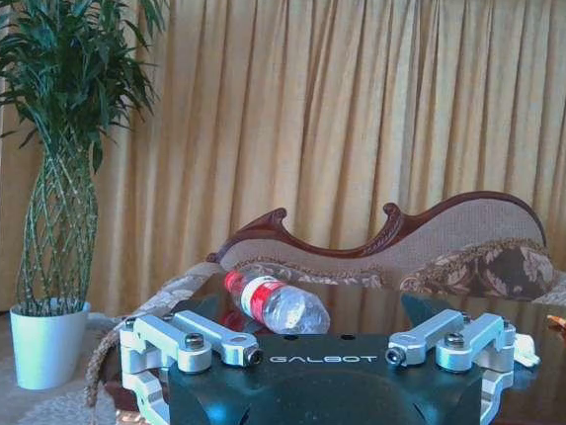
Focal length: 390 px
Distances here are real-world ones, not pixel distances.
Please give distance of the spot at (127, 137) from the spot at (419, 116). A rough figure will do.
The distance is about 6 ft.
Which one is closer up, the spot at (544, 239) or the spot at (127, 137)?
The spot at (544, 239) is closer to the camera.
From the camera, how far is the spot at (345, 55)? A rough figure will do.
Depth: 8 ft.
